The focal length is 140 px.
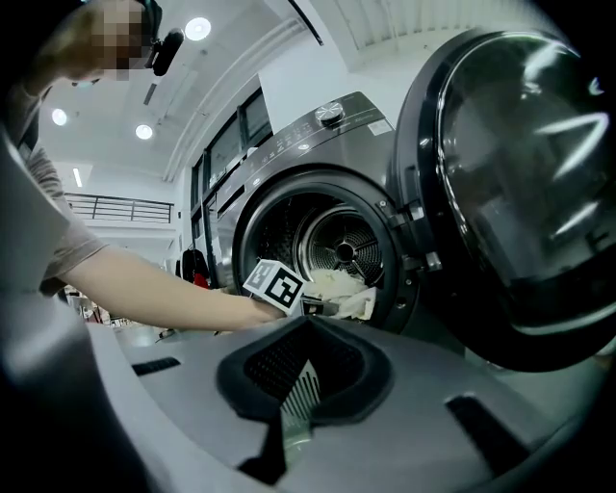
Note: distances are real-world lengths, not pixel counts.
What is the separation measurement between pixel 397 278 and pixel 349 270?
0.510 metres

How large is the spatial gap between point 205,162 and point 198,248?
99.44 inches

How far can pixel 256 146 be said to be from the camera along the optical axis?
2.098 meters

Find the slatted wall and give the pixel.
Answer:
(298,385)

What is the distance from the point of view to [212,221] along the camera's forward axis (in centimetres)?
297.9

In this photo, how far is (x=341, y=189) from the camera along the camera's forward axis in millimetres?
272

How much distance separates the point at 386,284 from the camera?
0.235 m

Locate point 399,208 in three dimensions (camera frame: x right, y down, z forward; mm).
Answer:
(133, -53, 185)

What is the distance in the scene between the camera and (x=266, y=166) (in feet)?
1.123

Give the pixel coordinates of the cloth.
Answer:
[342,286]

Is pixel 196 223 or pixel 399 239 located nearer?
pixel 399 239

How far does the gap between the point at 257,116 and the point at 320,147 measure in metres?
3.632

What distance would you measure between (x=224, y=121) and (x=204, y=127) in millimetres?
620

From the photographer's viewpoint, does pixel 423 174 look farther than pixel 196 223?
No

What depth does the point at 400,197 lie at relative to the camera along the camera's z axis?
0.176 meters

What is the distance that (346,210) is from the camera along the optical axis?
72.1cm

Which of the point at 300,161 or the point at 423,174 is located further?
the point at 300,161

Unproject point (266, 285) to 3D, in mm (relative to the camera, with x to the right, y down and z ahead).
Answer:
(-63, 62, 216)

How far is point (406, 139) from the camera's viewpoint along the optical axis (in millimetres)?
144
